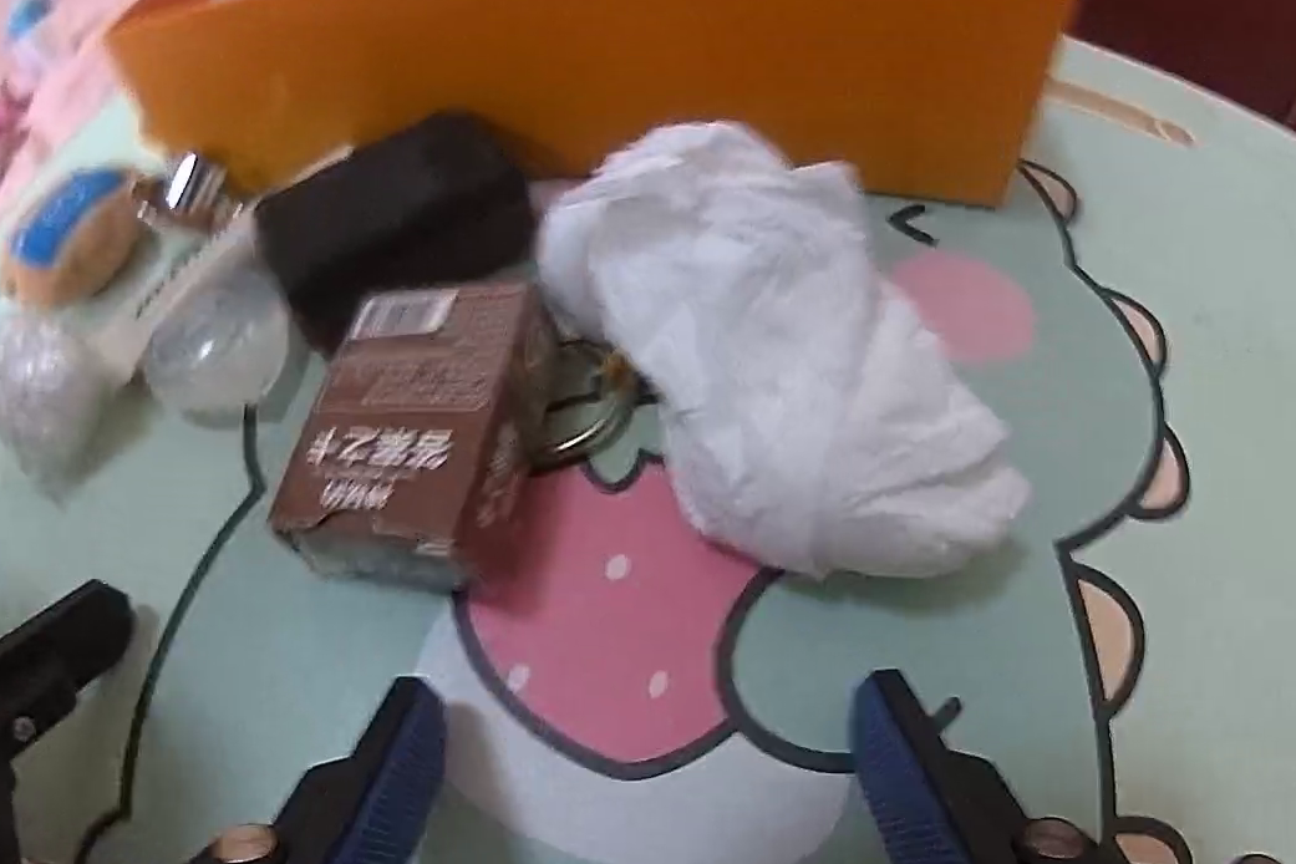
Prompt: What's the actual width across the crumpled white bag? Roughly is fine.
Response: Approx. 0.05 m.

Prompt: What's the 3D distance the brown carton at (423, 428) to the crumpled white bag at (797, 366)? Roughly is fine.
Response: Approx. 0.06 m.

